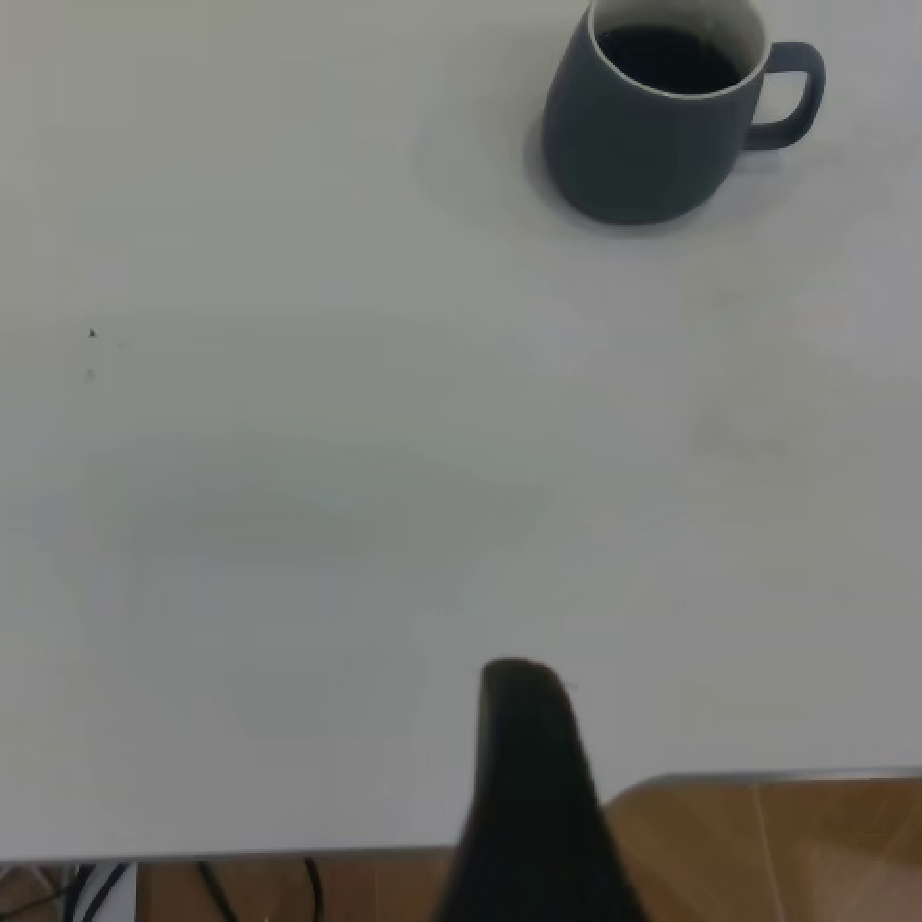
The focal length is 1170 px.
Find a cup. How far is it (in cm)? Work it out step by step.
Location: (665, 148)
Endpoints: (544, 111), (817, 111)
Apparent span = 817 − 544 = 273 px
Physical span ≈ 13.1 cm
Distance = focal length × physical span / apparent span = 1170 × 13.1 / 273 = 56.1 cm
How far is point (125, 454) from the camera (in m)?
0.518
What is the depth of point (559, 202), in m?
0.576
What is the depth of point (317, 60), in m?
0.613
